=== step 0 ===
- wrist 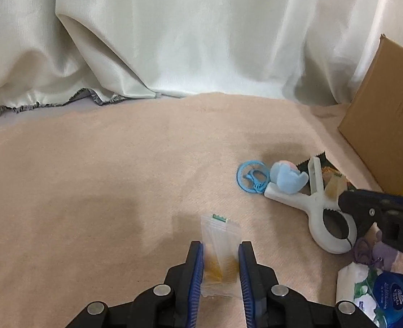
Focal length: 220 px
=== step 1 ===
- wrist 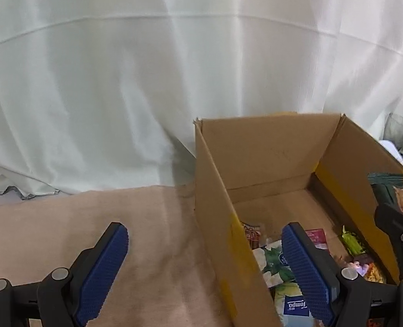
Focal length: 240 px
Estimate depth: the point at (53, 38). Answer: In this image, the depth of the point at (53, 38) is roughly 24.9 centimetres.
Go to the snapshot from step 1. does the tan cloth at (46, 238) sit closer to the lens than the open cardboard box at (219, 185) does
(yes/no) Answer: No.
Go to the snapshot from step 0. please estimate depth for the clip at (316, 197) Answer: Along the camera's viewing axis, the clip at (316, 197) is 17.3 centimetres out.
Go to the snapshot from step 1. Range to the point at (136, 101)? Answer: Looking through the camera, the point at (136, 101) is about 33.2 centimetres away.
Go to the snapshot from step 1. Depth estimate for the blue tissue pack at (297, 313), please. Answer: The depth of the blue tissue pack at (297, 313) is 21.6 centimetres.
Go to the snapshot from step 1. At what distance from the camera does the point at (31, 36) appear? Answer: From where the picture was taken, the point at (31, 36) is about 23.0 centimetres away.
